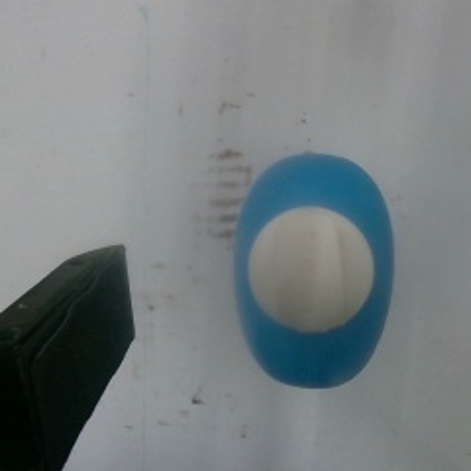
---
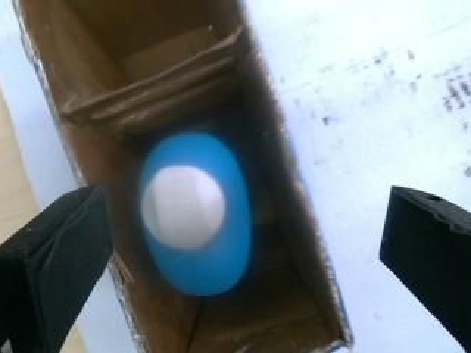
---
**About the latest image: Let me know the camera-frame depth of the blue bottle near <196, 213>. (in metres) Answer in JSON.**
{"value_m": 0.126}

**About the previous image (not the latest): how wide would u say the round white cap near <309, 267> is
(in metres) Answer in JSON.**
{"value_m": 0.031}

